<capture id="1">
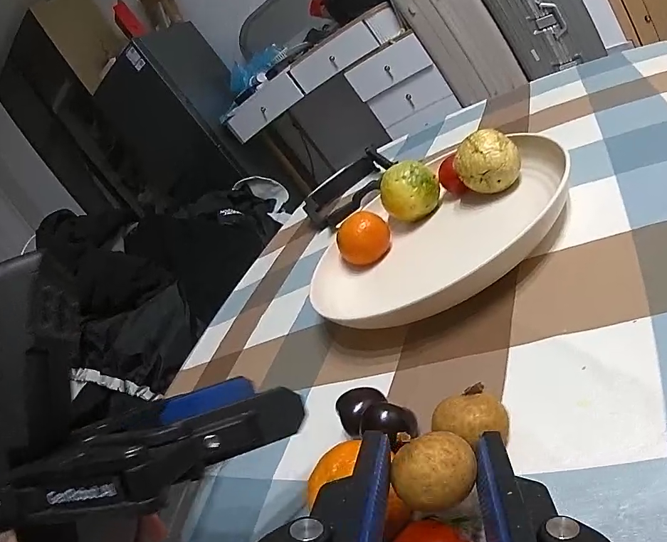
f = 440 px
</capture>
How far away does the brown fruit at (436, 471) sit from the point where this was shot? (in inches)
3.9 in

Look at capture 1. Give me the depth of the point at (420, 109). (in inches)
72.3 in

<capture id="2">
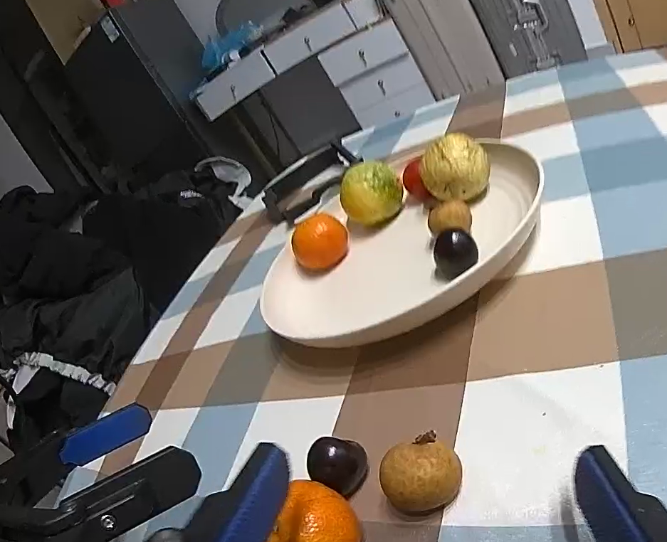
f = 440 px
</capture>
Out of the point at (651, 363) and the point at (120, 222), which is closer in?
the point at (651, 363)

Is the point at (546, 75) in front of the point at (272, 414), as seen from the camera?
no

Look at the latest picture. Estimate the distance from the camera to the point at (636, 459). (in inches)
4.1 in

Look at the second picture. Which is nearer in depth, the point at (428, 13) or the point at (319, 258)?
the point at (319, 258)

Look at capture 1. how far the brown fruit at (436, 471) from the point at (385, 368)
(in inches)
5.1 in

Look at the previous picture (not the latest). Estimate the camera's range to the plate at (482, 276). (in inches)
7.9 in

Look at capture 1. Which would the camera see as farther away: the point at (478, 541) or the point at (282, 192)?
the point at (282, 192)

